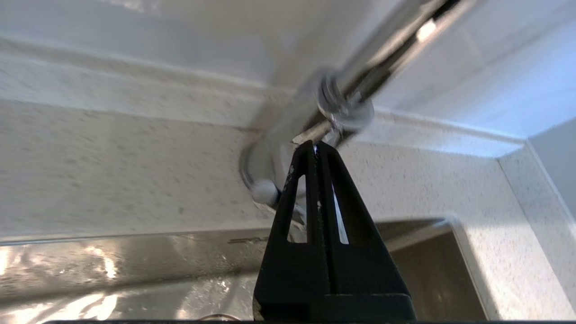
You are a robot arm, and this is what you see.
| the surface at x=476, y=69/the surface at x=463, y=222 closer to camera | The surface at x=476, y=69 |
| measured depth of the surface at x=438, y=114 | 35.6 cm |
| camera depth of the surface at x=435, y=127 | 37.6 cm |
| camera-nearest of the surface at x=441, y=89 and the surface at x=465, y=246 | The surface at x=441, y=89 |
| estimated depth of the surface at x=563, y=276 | 42.5 cm |
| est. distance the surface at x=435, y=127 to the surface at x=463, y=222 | 13.6 cm |
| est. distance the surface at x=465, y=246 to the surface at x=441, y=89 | 20.6 cm |
